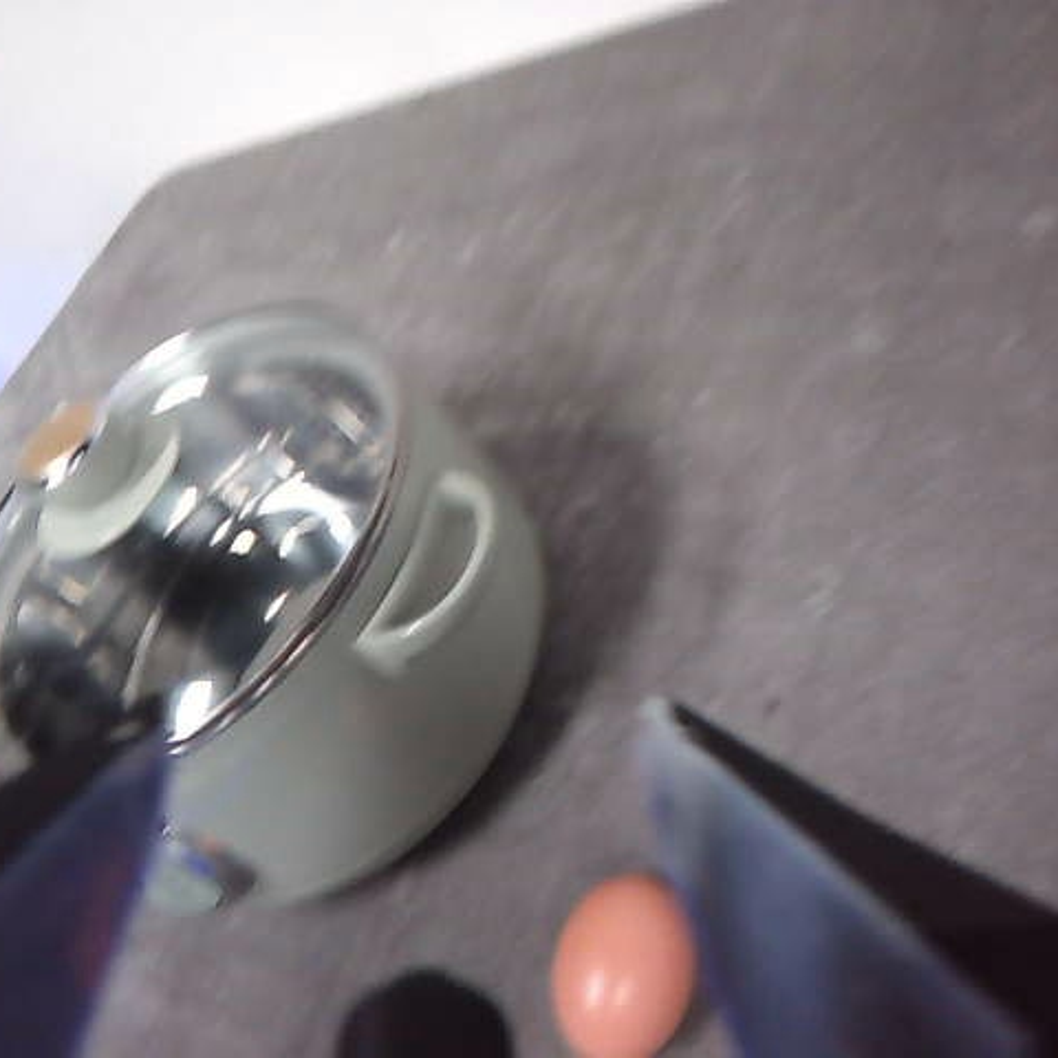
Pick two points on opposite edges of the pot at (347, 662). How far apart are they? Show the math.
Real size ≈ 21.2 cm
Edges: (25, 448), (478, 777)
Size in pixels = sqrt((478 - 25)^2 + (777 - 448)^2) = 560 px
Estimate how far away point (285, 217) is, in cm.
84.2
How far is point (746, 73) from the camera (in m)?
0.608
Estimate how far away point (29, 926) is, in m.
0.090
